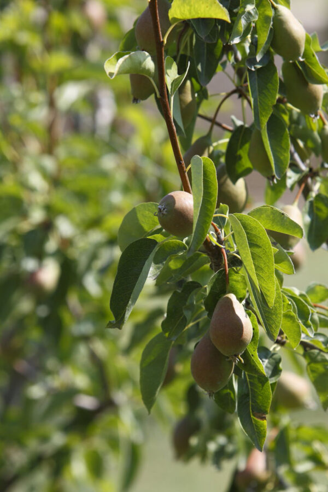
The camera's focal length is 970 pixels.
**Question:** Does the camera see the unripe pear @ column 230, row 326 at a greater distance than the surface at column 241, row 167? Write 1 for yes and 0 for no.
**Answer:** 0

**Question:** Give the 3D distance separating the unripe pear @ column 230, row 326 and the green leaf @ column 203, row 199. Roughly is fine. Tell me briefly.
**Answer:** 105 millimetres or so.

**Question:** Find the distance between the cluster of pear @ column 221, row 345 and the camera. Roughly is fine. Tell me briefly.
**Answer:** Estimated at 795 millimetres.

**Question:** What's the as-the-crow-flies distance from the surface at column 227, row 189 to the cluster of pear @ column 221, row 345? Roughly is fine. Tell me briefly.
**Answer:** Best guess: 221 millimetres.

**Question:** The green leaf @ column 203, row 199 or the surface at column 227, row 189, farther from camera? Answer in a sentence.
**Answer:** The surface at column 227, row 189 is farther.

**Question:** depth from camera for the surface at column 290, row 29
Roughly is fine. Tell me briefly.
**Answer:** Depth: 888 millimetres.

**Question:** depth of the surface at column 293, row 52
Roughly is fine. Answer in a sentence.
**Answer:** It's 895 millimetres away.

